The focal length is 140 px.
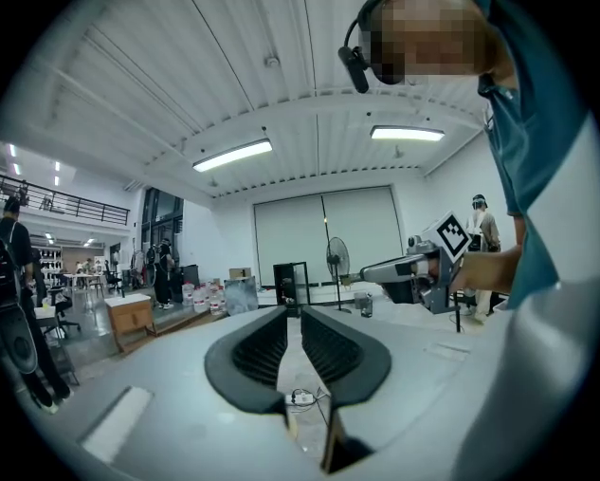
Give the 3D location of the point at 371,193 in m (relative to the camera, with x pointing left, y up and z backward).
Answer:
(-1.785, 1.188, -3.279)

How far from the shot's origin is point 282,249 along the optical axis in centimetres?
345.8

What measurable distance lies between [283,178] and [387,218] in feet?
8.76

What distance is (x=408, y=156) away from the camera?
2.41 metres

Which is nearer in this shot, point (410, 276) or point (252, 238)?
point (410, 276)

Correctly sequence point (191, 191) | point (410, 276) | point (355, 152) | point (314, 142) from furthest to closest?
point (191, 191), point (355, 152), point (314, 142), point (410, 276)

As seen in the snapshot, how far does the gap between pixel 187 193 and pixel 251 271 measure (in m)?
2.41

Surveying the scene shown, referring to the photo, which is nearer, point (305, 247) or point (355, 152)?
point (355, 152)

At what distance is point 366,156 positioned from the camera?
2481 millimetres

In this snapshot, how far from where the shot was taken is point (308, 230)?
340.9 cm

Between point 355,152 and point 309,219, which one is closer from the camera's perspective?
point 355,152

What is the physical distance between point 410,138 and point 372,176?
1284 mm

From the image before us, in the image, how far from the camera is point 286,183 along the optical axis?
10.992 ft

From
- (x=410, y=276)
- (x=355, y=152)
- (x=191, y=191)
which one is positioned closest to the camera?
(x=410, y=276)

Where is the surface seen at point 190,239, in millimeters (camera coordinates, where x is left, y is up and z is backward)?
(3264, 22, -3671)

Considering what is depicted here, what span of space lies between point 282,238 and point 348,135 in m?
2.56

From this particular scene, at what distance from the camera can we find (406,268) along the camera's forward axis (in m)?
0.18

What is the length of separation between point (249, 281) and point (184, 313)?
1.52 metres

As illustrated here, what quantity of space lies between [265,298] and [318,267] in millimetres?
1458

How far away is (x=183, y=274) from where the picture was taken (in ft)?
8.90

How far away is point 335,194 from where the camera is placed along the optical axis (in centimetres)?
339.3

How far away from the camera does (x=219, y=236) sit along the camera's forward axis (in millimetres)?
3538

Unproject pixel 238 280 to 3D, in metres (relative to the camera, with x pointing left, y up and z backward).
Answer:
(1.265, -0.824, -2.750)
